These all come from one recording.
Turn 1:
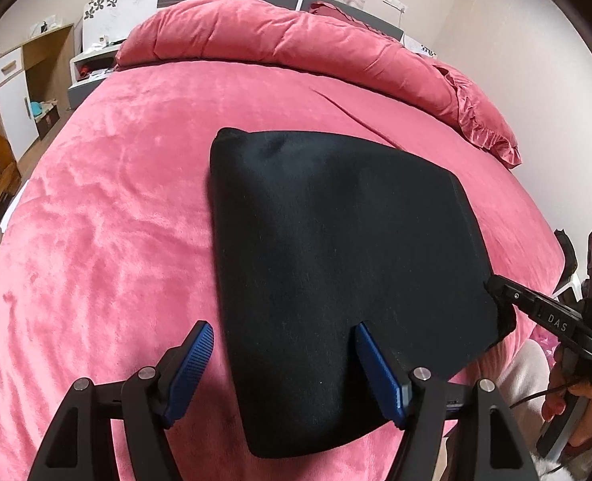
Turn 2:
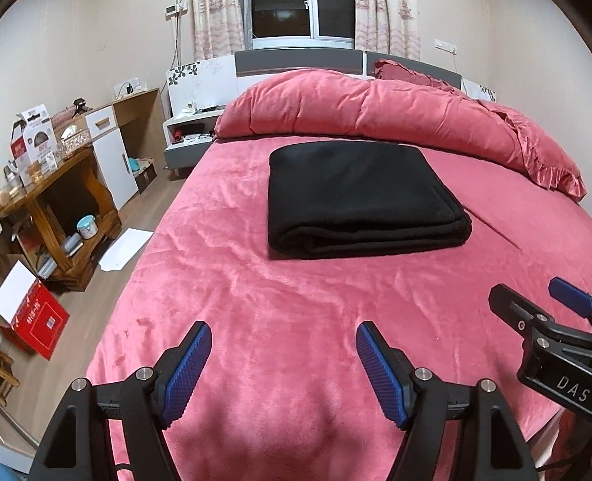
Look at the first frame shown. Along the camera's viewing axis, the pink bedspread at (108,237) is 16 centimetres out.
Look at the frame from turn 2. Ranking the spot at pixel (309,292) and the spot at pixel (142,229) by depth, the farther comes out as the spot at pixel (142,229).
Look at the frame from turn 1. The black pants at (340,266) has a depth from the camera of 14 centimetres.
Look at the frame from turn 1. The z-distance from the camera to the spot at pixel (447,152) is 51 centimetres.
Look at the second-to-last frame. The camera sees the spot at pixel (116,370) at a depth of 11 centimetres.
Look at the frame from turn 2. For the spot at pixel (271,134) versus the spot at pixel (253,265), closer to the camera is the spot at pixel (253,265).
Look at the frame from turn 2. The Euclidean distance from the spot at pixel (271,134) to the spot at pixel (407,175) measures 51 centimetres.
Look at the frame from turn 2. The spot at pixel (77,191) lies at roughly 93 centimetres from the camera.
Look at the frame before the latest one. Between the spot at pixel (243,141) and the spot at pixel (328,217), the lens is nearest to the spot at pixel (328,217).
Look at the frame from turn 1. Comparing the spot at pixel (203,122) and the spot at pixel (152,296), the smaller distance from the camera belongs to the spot at pixel (152,296).
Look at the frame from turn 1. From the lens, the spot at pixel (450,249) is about 17 centimetres away.
